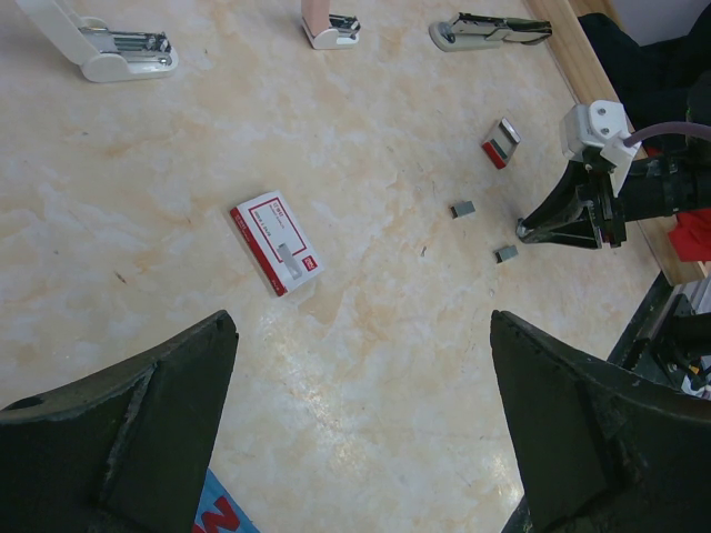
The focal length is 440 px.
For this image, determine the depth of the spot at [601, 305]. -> About 0.571 metres
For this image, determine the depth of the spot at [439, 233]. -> About 0.422 metres
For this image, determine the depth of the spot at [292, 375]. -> About 0.294 metres
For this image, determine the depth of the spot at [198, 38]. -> About 0.325 metres
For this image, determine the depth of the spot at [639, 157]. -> About 0.682 metres
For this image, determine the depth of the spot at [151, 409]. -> About 0.091 metres
